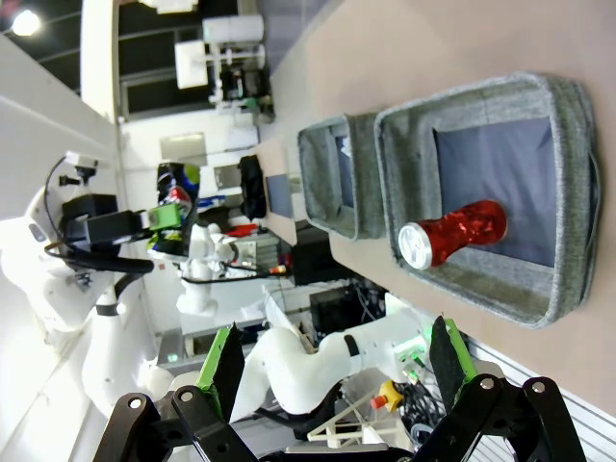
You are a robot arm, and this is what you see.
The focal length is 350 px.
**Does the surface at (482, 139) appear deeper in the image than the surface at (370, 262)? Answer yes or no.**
No

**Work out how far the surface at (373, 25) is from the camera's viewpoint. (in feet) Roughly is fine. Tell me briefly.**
The z-distance from the camera to the surface at (373, 25) is 2 feet.

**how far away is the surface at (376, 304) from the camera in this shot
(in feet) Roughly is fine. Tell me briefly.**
In this image, the depth of the surface at (376, 304) is roughly 8 feet.

